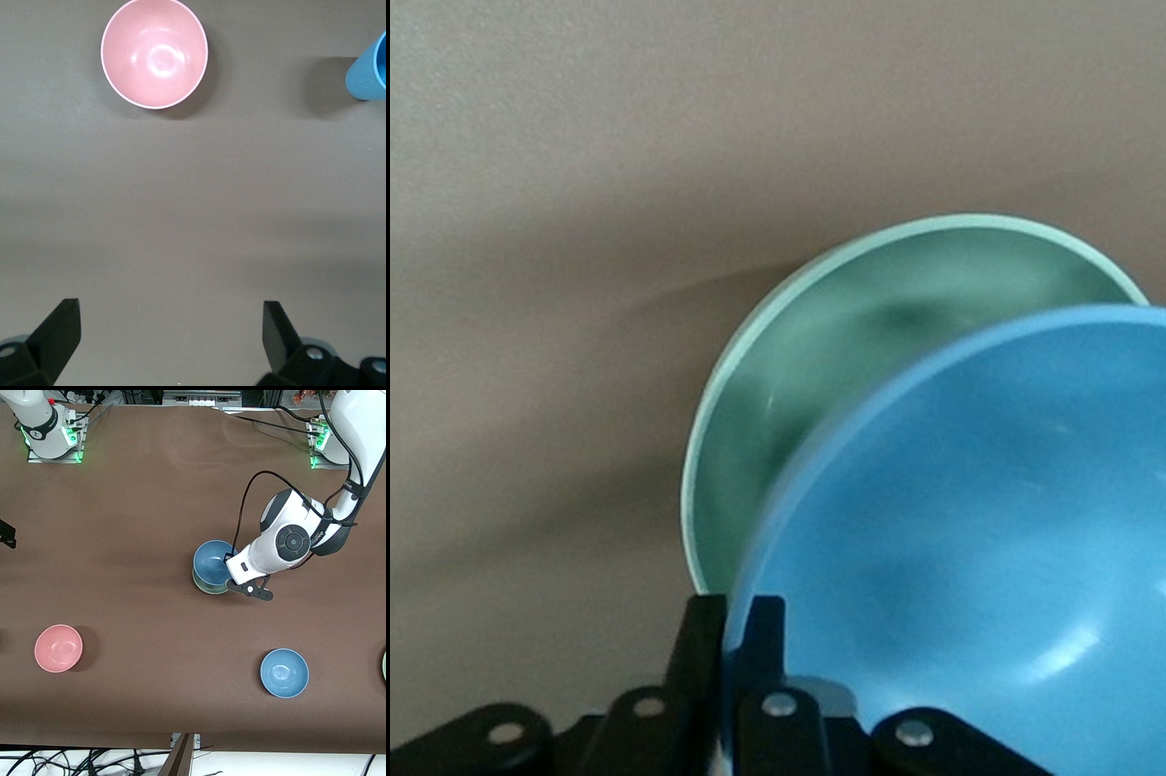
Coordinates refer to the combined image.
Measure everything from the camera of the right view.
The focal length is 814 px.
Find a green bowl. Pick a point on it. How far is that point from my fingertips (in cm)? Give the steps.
Where the fingertips would meet: pixel (735, 645), depth ≈ 16.4 cm
Green bowl: pixel (832, 352), depth ≈ 22.1 cm
Forward = object depth - fingertip depth = 22.1 - 16.4 = 5.7 cm
Right of the fingertips ≈ 2.3 cm
Down from the fingertips ≈ -5.9 cm
Total distance = sqrt(forward^2 + right^2 + down^2) = sqrt(5.7^2 + 2.3^2 + (-5.9)^2) = 8.5 cm
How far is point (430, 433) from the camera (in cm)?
22.1
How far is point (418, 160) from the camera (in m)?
0.203
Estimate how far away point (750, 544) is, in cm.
15.1
